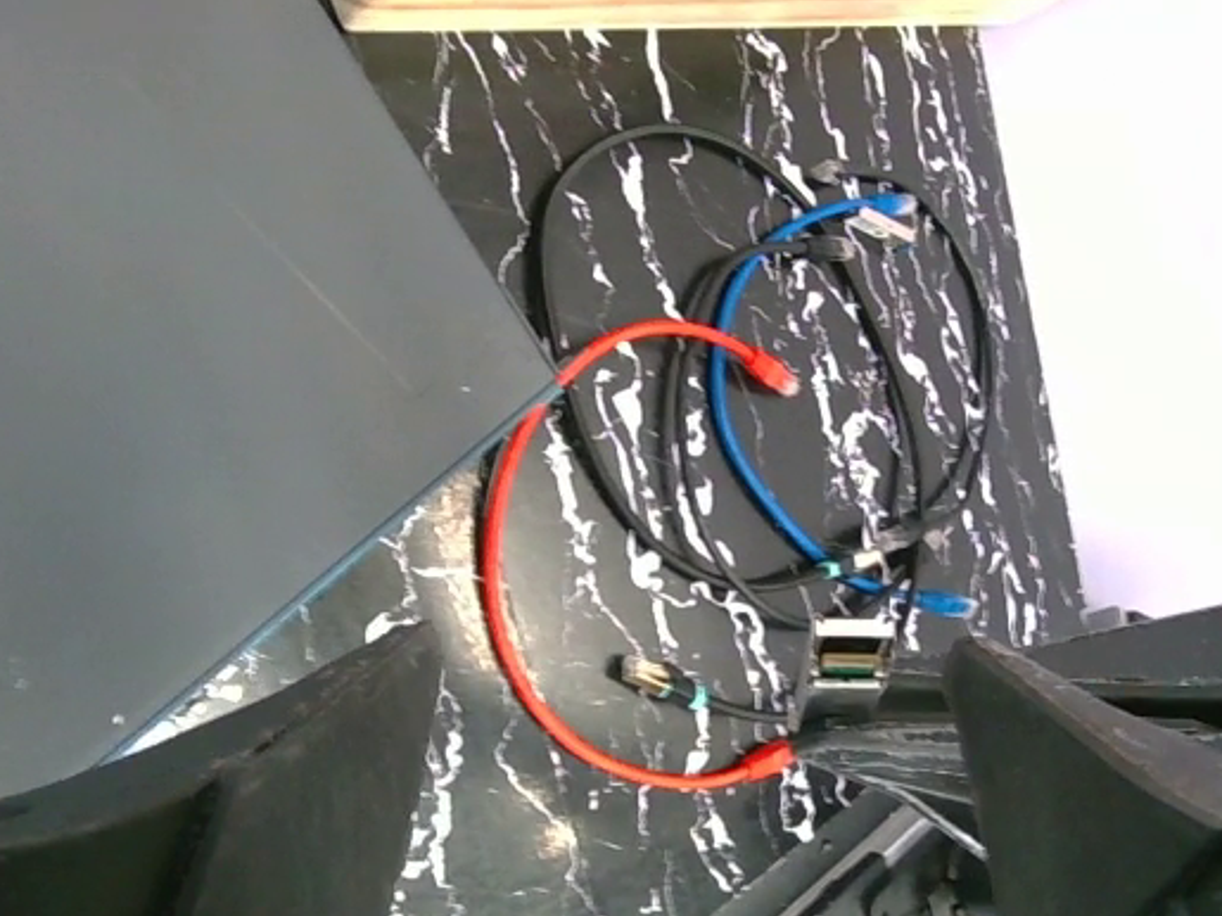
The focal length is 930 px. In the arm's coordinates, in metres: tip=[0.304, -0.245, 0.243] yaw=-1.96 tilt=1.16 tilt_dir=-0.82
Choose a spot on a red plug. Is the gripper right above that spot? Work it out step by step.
Red plug: at (762, 366)
Spot straight below the gripper: (232, 644)
Gap right in the picture ≈ 0.243 m
Gap up in the picture ≈ 0.146 m
Picture right, in the arm's axes = (cos(yaw), sin(yaw)) = (cos(-1.96), sin(-1.96)) = (-0.379, -0.925)
Picture up, in the arm's axes = (-sin(yaw), cos(yaw)) = (0.925, -0.379)
Move = gap right × picture right + gap up × picture up = 0.243 × (-0.379, -0.925) + 0.146 × (0.925, -0.379) = (0.043, -0.280) m
New position = tip + move = (0.304, -0.245) + (0.043, -0.280) = (0.347, -0.525) m
Length of the move = √(0.043² + (-0.280)²) = 0.283 m
Lined up (within 0.02 m)? 0.283 ≥ 0.02, so no
